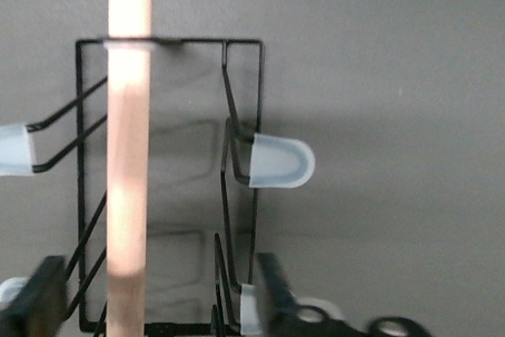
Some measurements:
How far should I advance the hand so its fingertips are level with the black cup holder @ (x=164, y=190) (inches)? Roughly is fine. ~6 inches
